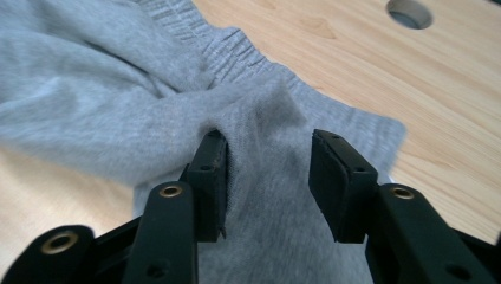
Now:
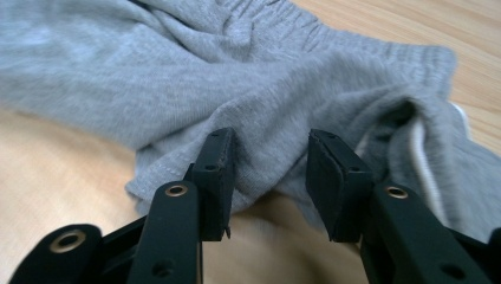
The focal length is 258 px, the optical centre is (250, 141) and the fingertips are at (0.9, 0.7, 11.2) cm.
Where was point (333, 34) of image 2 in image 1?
[305, 95]
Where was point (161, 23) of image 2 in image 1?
[154, 86]
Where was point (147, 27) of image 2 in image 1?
[142, 89]
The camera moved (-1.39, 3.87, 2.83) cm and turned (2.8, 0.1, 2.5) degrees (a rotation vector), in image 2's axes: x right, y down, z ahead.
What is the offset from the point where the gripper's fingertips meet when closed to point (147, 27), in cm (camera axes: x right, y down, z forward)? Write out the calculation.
Same point in image 1: (142, 89)
Lens distortion: small
With the camera's turn undone = (142, 89) rotated by (-2.8, -0.1, -2.5) degrees = (140, 107)
Disparity in y = 107 - 27 = 80 px
Pixels from centre = 107 - 141 = -34 px
Depth = (focal length * move down - pixels from centre * move ahead) / disparity = (258 * 3.87 - (-34) * 2.83) / 80 = (998.46 - (-96.22)) / 80 = 1094.68 / 80 = 13.7 cm
Right of the camera = (x - centre x) * depth / focal length = (147 - 250) * 13.7 / 258 = -5.5 cm
Down from the camera = (y - centre y) * depth / focal length = (27 - 141) * 13.7 / 258 = -6.1 cm
Offset = (right, down, depth) - fingertips = (-5.5, -6.1, 13.7) - (0.9, 0.7, 11.2) = (-6.4, -6.8, 2.5) cm
Between the fingers? no
